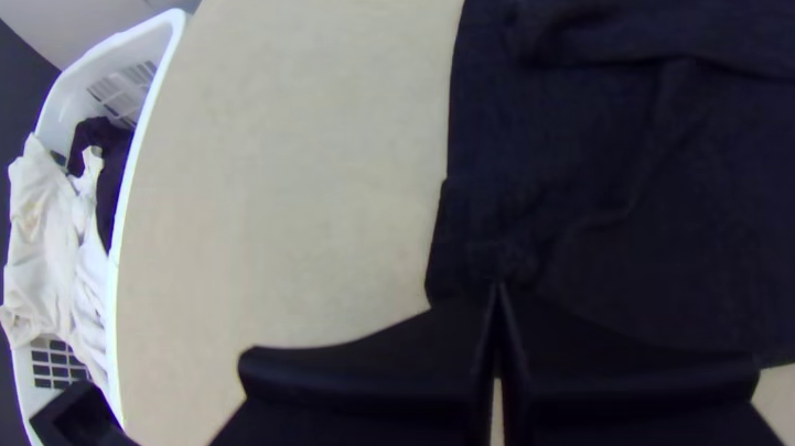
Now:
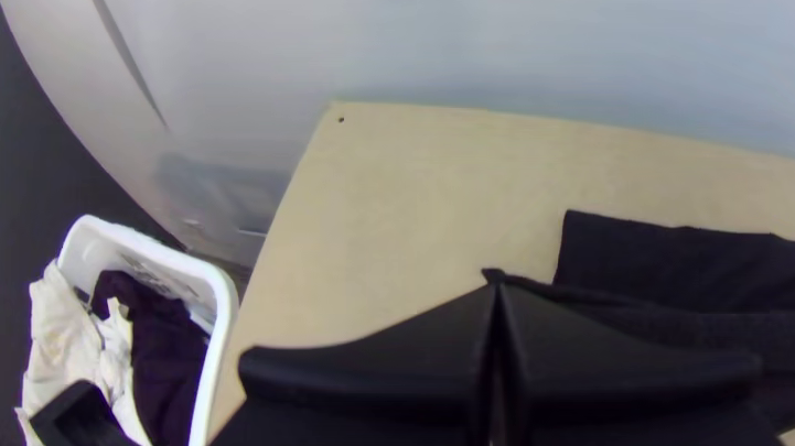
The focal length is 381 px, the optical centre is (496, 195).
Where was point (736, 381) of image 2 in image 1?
on the gripper
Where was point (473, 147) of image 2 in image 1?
out of view
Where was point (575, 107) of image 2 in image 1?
out of view
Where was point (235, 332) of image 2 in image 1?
[186, 35]
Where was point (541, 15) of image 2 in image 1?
out of view
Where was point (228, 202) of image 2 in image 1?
hidden
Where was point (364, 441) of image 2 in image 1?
on the gripper
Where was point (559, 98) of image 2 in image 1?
out of view
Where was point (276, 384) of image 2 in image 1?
on the gripper
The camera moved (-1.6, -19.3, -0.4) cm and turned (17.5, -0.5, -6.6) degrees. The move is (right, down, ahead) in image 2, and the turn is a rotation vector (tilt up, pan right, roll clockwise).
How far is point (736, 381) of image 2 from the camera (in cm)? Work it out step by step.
In image 1: it moves with the camera, so can't triangulate
Depth ≈ 3.8 cm
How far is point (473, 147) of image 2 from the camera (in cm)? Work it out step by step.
In image 1: out of view, so can't triangulate
Depth ≈ 34.0 cm
